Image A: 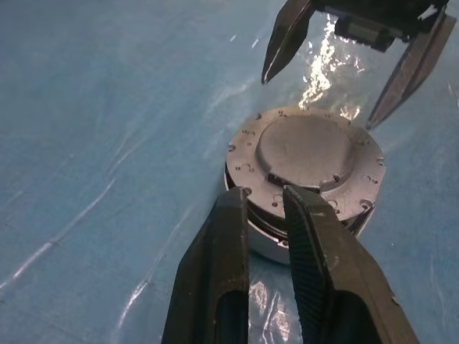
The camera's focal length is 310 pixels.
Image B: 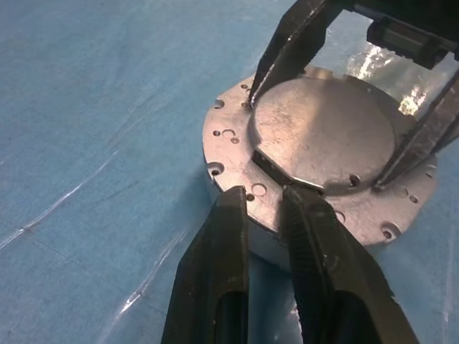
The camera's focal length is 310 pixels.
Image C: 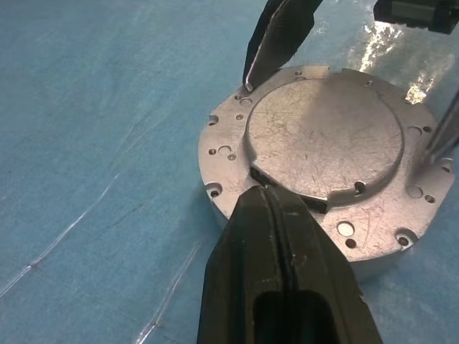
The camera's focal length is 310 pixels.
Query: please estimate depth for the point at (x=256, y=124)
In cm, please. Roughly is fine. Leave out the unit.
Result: 12
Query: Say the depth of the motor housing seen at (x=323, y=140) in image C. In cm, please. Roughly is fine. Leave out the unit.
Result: 11
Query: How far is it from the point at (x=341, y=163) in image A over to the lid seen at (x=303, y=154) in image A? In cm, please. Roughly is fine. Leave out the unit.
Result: 2
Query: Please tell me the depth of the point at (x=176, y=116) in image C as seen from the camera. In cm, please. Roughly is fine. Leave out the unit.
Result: 18
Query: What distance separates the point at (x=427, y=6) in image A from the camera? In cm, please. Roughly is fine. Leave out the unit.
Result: 16
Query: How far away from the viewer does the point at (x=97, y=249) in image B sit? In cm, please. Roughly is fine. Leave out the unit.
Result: 13
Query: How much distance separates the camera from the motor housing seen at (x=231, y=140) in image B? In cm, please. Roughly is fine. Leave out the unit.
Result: 12
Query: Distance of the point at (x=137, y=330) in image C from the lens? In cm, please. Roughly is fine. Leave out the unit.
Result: 12
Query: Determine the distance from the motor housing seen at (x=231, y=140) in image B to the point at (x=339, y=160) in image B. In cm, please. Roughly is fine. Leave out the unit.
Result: 4
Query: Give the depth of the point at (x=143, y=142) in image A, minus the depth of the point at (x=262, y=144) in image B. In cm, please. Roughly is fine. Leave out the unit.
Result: 12
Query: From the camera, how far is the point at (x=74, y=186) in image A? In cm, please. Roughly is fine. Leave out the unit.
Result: 21
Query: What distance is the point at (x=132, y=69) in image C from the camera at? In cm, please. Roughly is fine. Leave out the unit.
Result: 21
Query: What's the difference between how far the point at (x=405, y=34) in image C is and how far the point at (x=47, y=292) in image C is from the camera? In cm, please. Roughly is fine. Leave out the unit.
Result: 9
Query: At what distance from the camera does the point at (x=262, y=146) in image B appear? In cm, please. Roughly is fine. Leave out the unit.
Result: 11
